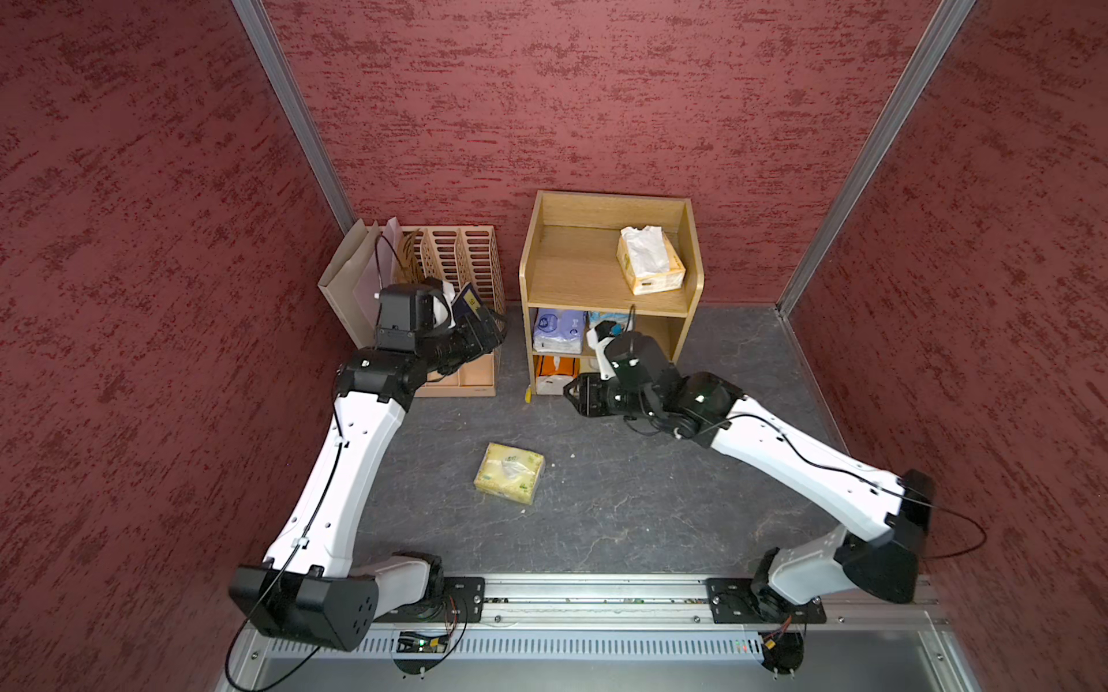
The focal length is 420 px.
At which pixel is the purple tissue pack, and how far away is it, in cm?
(555, 330), 86.9 cm
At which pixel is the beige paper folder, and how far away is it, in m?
(355, 256), 0.899 m
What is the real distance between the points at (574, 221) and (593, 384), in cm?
46.2
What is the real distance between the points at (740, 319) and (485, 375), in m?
0.750
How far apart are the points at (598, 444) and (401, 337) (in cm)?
56.6
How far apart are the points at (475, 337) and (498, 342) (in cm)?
3.6
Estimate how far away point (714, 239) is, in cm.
110.0
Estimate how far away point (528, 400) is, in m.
1.018
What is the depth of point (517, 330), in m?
0.857
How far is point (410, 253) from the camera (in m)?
1.013
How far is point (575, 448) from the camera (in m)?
0.947
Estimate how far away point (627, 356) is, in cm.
52.1
